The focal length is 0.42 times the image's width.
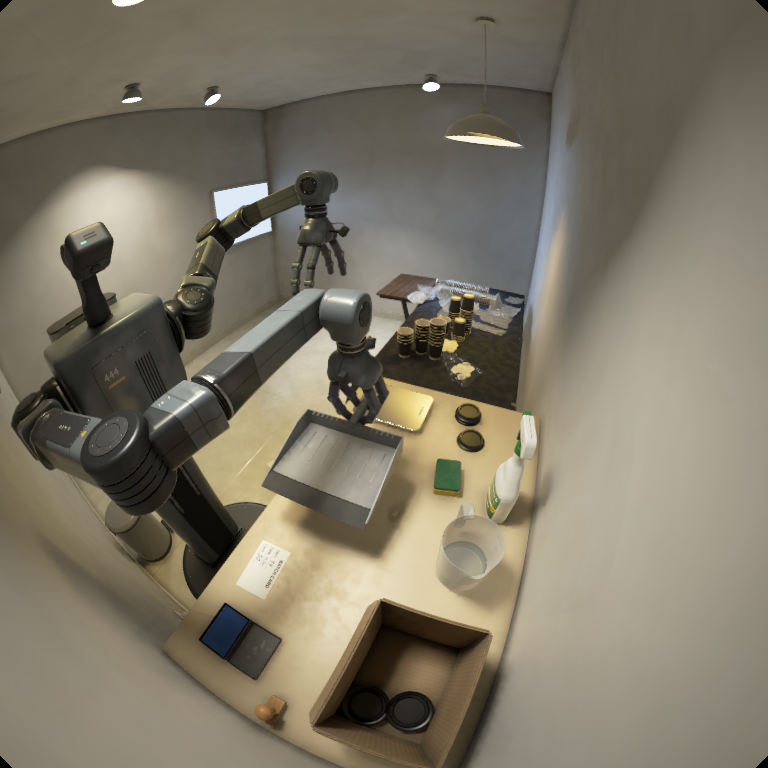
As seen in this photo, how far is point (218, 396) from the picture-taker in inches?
14.61

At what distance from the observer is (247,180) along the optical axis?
2814mm

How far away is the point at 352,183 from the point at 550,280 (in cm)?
235.6

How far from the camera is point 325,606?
1.748 ft

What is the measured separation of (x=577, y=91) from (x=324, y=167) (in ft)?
8.872

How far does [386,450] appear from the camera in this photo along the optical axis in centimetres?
71.6

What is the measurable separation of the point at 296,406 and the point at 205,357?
4.508 feet

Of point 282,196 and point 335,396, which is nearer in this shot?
point 335,396

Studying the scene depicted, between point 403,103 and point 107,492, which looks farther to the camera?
point 403,103

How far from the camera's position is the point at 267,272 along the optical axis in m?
3.634

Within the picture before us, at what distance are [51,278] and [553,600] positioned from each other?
3.005 m

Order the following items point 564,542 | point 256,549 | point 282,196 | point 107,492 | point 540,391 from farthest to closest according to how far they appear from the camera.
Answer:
point 540,391 → point 282,196 → point 256,549 → point 564,542 → point 107,492

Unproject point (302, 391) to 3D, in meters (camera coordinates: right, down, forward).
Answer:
(-0.651, 0.060, 2.518)

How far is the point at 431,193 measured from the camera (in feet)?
8.488

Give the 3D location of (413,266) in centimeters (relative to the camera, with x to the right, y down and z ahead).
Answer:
(29.8, -118.6, 309.6)

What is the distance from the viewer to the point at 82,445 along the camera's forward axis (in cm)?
26.5

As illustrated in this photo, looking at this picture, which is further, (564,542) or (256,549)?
(256,549)

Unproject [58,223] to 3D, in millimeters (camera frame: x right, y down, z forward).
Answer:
(-2310, -1139, 1225)

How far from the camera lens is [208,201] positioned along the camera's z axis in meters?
2.477

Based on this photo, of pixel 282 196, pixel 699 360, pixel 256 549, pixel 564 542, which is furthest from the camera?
pixel 282 196

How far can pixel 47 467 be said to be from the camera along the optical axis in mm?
327

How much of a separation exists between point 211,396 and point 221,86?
280.0cm

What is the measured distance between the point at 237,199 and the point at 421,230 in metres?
1.961
